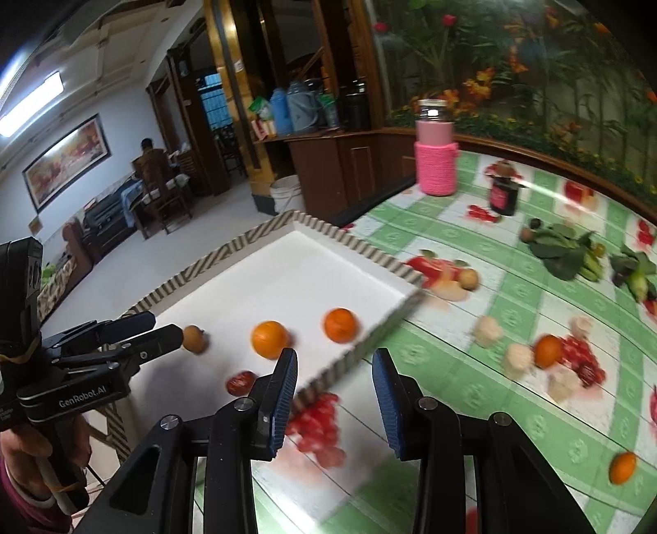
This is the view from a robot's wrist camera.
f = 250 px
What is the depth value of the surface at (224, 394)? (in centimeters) 20.1 cm.
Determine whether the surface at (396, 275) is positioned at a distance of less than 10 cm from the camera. No.
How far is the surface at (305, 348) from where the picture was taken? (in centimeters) 22.9 cm.
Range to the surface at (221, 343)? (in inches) 9.6 in.
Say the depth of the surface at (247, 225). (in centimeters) 219.7 cm.
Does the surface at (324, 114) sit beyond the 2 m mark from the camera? No.
